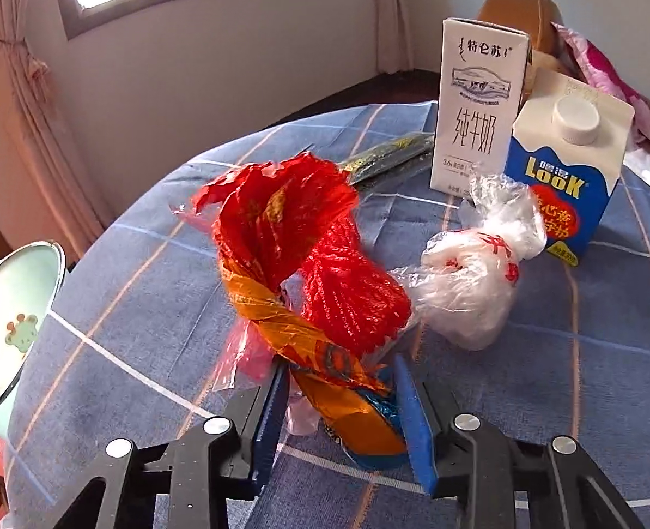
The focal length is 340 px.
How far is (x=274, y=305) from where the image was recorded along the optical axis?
111 millimetres

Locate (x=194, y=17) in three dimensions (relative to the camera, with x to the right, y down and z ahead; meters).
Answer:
(-0.523, -0.982, 0.994)

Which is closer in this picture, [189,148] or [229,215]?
[229,215]

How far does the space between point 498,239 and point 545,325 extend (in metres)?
0.060

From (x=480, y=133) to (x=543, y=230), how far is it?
0.084 meters

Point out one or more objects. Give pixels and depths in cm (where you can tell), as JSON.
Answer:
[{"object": "knotted clear bag", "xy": [478, 280]}, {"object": "white milk carton", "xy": [478, 110], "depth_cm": 18.5}]

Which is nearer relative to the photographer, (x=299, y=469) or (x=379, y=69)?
(x=299, y=469)

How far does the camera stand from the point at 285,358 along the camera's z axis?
0.347ft

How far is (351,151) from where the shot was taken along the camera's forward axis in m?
0.284

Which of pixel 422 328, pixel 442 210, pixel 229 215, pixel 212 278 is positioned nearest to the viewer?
pixel 229 215

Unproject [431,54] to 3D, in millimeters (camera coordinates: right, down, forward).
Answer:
(754, -1536, 2020)

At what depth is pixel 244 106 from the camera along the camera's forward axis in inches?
56.03

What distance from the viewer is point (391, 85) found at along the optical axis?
85.65 inches

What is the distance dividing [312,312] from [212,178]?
0.187 m

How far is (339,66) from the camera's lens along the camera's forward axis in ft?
5.873

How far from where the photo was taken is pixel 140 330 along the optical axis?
17.3cm

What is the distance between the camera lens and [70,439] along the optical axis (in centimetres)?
12.2

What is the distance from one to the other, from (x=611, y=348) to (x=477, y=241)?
107 millimetres
